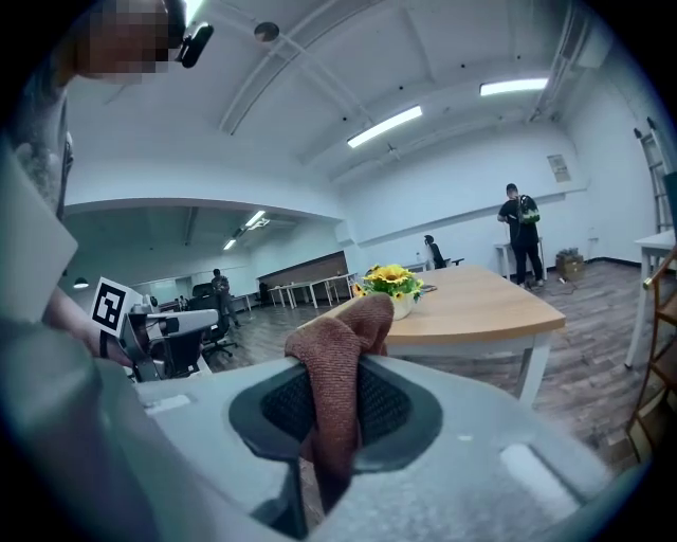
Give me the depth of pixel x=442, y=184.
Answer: Roughly 266.9 centimetres
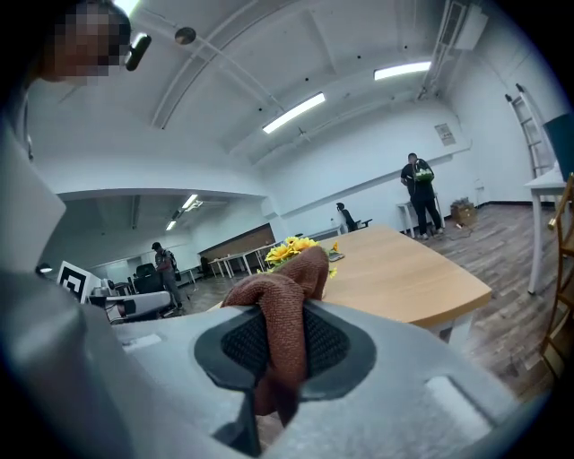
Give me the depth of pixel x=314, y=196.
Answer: Roughly 344.8 centimetres
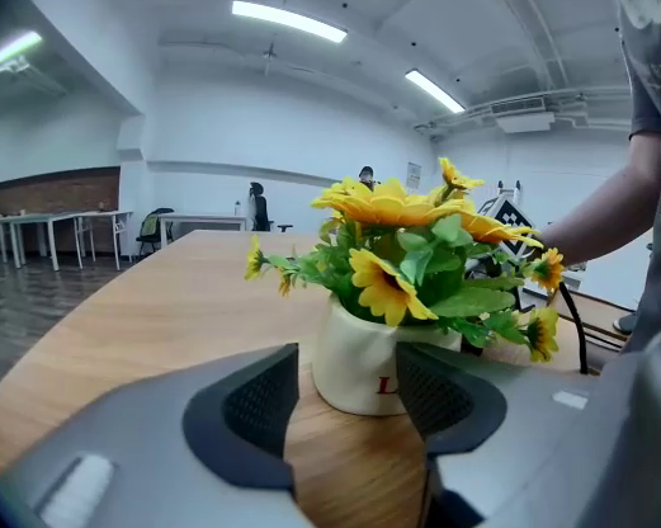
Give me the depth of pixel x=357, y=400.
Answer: Roughly 11.7 centimetres
